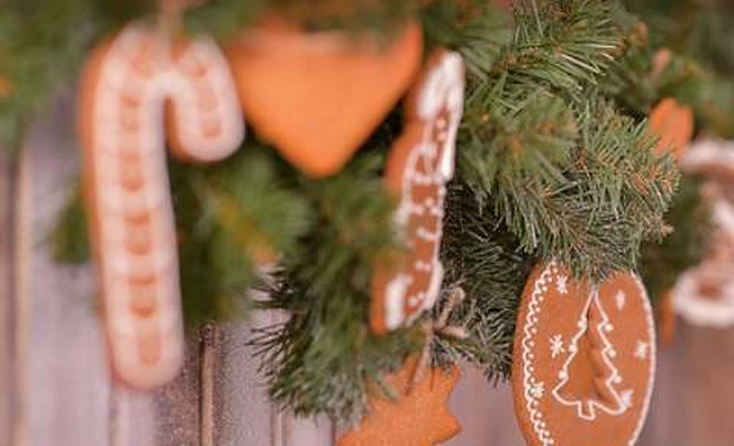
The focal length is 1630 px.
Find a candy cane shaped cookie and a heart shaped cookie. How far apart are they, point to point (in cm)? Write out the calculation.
Candy cane shaped cookie: at (141, 185), depth: about 49.6 cm
Heart shaped cookie: at (320, 89), depth: about 50.7 cm
Offset across the image: about 6.2 cm
Depth offset = 50.7 - 49.6 = 1.1 cm
Distance = sqrt(offset across the image^2 + depth offset^2) = sqrt(6.2^2 + 1.1^2) = 6.3 cm
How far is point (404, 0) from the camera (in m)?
0.508
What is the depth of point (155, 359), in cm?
50.7
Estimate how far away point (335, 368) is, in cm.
57.5
